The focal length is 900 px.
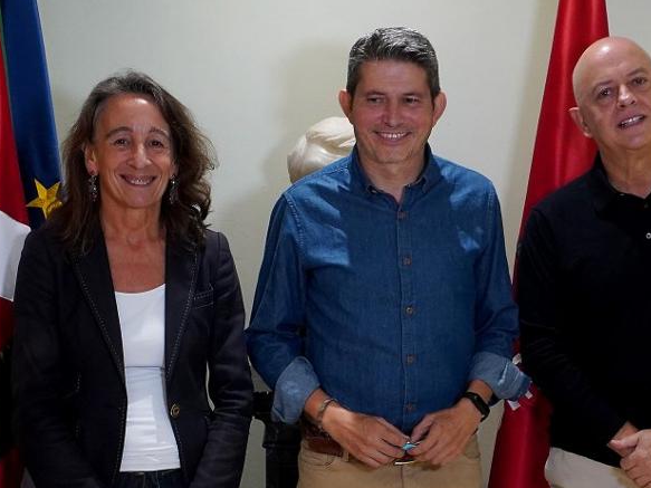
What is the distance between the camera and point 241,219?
2.66 meters

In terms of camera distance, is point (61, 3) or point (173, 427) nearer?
point (173, 427)

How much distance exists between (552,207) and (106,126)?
973 mm

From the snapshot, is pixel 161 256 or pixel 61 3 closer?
pixel 161 256

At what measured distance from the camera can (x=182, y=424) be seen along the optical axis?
5.59ft

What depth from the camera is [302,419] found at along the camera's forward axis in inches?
75.0

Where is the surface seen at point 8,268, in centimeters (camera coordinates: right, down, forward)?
(-71, 6, 198)

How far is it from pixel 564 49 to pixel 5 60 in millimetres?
1392

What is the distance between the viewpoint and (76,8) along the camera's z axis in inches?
101

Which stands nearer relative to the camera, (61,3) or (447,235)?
(447,235)

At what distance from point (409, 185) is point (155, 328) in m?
0.60

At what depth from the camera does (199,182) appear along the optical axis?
1867mm

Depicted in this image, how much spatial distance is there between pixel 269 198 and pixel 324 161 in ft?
1.63

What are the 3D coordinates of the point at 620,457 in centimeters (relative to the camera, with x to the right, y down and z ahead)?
(62, 45, 191)

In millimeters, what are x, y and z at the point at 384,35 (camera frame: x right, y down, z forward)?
(119, -422, 1832)

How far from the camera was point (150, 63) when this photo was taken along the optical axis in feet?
8.49

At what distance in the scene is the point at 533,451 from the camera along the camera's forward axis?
2.24m

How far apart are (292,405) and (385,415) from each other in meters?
0.20

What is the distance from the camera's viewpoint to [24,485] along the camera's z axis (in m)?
2.08

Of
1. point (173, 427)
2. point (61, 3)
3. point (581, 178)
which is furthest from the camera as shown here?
point (61, 3)

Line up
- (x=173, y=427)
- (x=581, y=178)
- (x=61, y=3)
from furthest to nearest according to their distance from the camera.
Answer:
1. (x=61, y=3)
2. (x=581, y=178)
3. (x=173, y=427)

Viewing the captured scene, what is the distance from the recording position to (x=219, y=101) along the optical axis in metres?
2.61

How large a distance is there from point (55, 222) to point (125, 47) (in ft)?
3.18
